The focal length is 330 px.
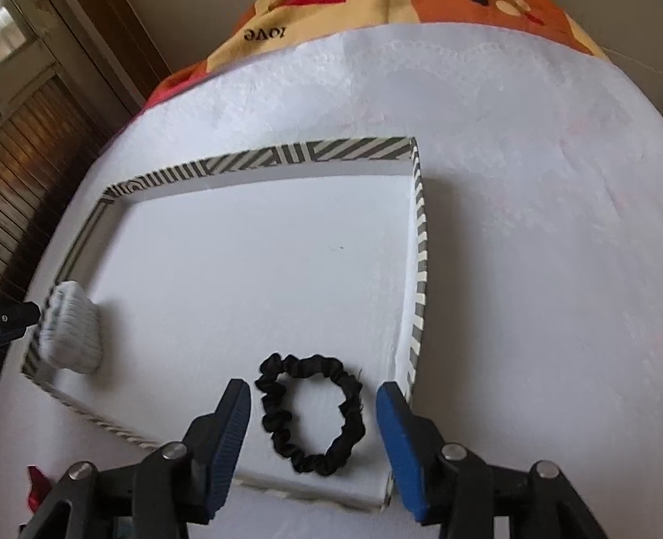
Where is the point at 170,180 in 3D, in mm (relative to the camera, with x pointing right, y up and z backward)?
(-158, 92, -290)

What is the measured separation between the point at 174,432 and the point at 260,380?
75 millimetres

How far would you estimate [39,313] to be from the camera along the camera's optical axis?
7.08 inches

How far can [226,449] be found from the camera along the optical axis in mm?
80

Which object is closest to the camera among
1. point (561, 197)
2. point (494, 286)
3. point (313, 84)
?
point (494, 286)

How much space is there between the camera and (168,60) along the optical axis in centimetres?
60.1

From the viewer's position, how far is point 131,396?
0.19 metres

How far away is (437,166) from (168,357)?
0.25 metres

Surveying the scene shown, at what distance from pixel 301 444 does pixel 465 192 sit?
0.663ft

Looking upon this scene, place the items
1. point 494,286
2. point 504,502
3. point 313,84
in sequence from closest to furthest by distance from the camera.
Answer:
1. point 504,502
2. point 494,286
3. point 313,84

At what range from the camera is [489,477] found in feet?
0.20

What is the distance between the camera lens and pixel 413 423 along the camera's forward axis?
0.290 feet

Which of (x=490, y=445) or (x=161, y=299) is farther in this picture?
(x=161, y=299)

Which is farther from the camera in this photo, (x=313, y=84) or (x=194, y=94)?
(x=194, y=94)

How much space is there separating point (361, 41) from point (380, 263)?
9.52 inches

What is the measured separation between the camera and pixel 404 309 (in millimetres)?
187

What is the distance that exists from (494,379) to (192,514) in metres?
0.16

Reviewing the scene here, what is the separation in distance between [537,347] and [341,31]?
0.34 metres

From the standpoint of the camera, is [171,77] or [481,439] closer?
[481,439]

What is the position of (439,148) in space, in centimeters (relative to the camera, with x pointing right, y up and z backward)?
(9.0, 10.3, -25.1)

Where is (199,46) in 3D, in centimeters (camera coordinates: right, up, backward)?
(-28.4, 51.7, -57.4)

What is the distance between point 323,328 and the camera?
192 millimetres

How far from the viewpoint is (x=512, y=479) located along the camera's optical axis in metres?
0.06
